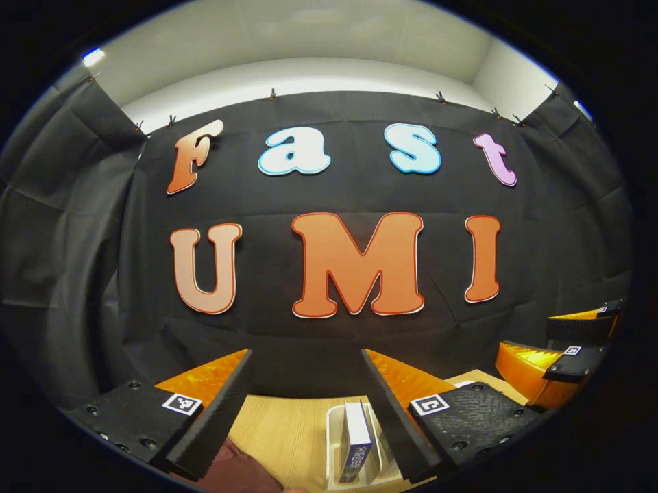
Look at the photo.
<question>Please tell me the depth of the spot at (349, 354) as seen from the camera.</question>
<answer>approximately 592 millimeters</answer>
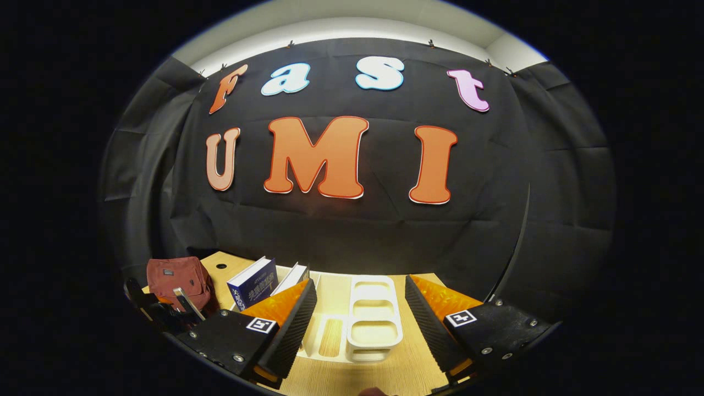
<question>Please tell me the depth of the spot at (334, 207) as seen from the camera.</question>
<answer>approximately 595 millimeters</answer>
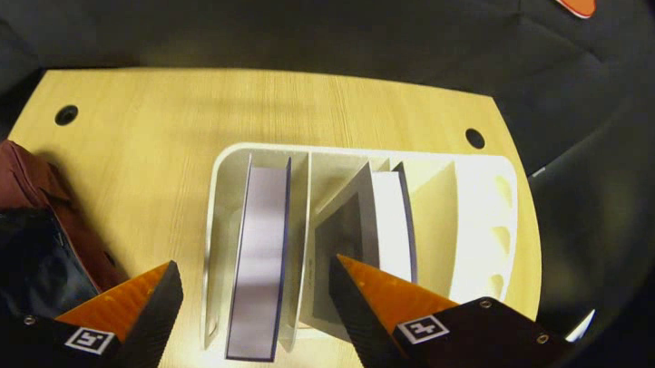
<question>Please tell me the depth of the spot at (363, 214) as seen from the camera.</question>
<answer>approximately 230 millimeters</answer>
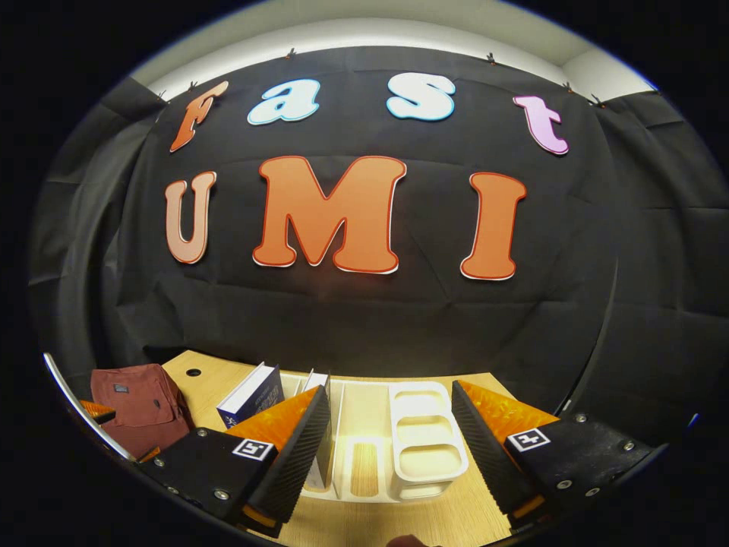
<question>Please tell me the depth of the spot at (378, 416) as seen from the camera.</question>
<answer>approximately 396 millimeters</answer>
